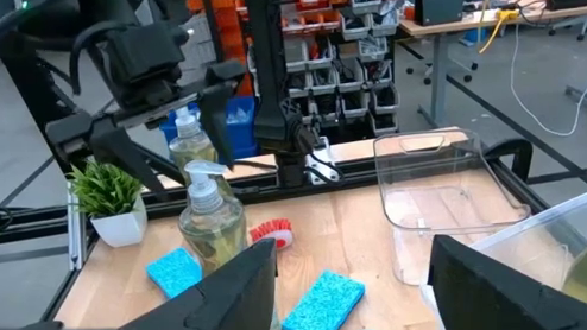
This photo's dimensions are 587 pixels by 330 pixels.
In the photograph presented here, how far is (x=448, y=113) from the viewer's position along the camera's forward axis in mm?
2993

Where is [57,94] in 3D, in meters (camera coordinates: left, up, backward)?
(0.357, 0.107, -0.601)

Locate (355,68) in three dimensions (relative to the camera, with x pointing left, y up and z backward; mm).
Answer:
(-383, 585, -2337)

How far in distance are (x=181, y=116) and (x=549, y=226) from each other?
43.3 cm

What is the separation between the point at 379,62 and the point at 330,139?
1.848 ft

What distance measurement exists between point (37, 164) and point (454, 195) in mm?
3219

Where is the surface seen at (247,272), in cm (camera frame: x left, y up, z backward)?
(1.0, -2.3, -8.0)

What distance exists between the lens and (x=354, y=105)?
2.44 m

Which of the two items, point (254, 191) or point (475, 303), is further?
point (254, 191)

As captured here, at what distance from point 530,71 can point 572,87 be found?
0.65 m

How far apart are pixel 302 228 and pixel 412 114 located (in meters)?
2.62

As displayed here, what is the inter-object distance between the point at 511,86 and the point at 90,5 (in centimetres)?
363.4

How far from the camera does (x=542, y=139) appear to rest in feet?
8.04

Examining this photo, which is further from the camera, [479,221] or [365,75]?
[365,75]

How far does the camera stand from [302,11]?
2.21 m

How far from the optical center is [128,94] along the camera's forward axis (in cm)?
34.1

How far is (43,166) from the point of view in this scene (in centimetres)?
298.3

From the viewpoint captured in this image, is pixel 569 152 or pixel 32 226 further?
pixel 569 152

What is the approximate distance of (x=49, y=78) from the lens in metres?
0.59

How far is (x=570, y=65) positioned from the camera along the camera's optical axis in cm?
358.3

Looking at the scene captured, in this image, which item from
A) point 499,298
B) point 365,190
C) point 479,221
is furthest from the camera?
point 365,190

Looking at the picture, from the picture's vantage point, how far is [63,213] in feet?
2.47

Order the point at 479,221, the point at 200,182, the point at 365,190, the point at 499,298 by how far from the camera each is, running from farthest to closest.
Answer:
the point at 365,190 → the point at 479,221 → the point at 200,182 → the point at 499,298
